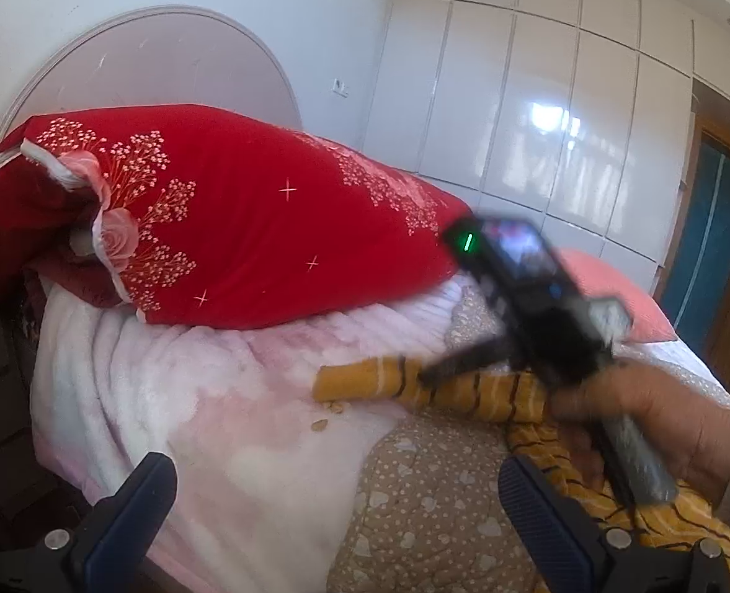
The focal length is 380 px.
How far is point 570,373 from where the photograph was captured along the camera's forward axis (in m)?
0.21

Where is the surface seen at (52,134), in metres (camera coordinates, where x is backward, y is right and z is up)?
(-0.199, -0.231, 0.135)

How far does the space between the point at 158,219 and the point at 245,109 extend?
4.409ft

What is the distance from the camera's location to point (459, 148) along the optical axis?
229.7 centimetres

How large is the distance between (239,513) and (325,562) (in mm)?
81

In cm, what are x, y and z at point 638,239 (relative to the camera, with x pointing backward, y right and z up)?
(-199.3, 176.8, 42.5)

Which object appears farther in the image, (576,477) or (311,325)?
(311,325)

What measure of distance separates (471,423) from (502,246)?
199 millimetres

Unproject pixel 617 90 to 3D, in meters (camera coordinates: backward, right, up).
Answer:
(-1.776, 1.613, 1.366)

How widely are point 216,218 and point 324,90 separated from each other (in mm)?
1916

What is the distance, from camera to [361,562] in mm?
230

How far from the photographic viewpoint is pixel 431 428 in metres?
0.33

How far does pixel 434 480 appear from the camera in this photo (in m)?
0.27

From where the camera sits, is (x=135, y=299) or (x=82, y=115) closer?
(x=82, y=115)

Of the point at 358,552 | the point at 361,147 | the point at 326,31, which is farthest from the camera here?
the point at 361,147

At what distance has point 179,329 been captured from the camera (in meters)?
0.38

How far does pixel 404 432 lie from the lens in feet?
1.04

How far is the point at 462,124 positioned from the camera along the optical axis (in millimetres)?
2245

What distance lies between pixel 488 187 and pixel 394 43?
120.3cm

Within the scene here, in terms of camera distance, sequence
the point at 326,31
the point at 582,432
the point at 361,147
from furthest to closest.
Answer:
the point at 361,147, the point at 326,31, the point at 582,432

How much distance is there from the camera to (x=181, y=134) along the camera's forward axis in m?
0.28

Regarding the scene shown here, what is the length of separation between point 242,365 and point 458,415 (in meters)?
0.22

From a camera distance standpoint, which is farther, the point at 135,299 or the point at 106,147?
the point at 135,299
